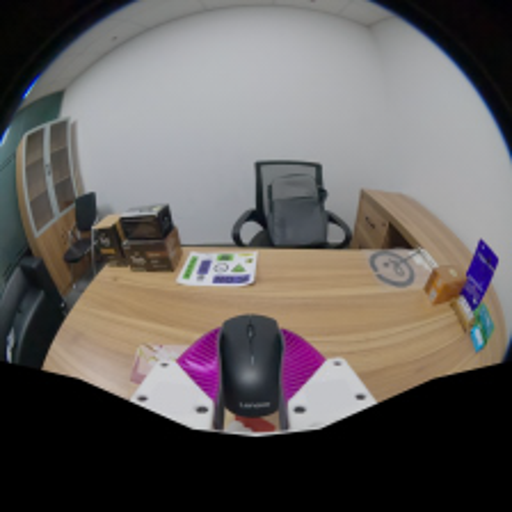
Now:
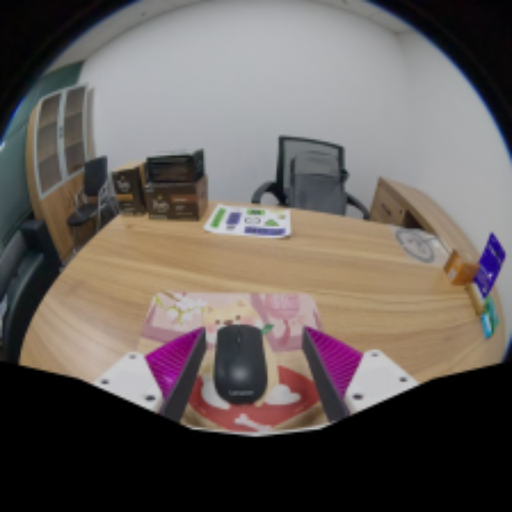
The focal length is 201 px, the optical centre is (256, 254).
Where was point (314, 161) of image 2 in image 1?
[291, 184]
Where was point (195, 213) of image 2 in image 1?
[169, 266]
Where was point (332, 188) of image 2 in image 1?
[311, 210]
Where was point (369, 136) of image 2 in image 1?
[348, 146]
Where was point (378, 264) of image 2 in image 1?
[343, 300]
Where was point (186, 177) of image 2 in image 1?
[155, 234]
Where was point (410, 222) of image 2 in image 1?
[394, 235]
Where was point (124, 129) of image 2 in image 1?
[108, 163]
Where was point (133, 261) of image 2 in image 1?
[120, 315]
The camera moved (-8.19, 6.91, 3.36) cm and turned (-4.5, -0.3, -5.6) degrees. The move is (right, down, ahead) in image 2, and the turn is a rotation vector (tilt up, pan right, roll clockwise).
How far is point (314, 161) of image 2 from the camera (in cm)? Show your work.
Same point in image 1: (291, 184)
Lens distortion: too large to triangulate
Depth ≈ 101.7 cm
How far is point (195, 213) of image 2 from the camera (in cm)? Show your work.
Same point in image 1: (169, 266)
Lens distortion: too large to triangulate
Depth ≈ 47.2 cm
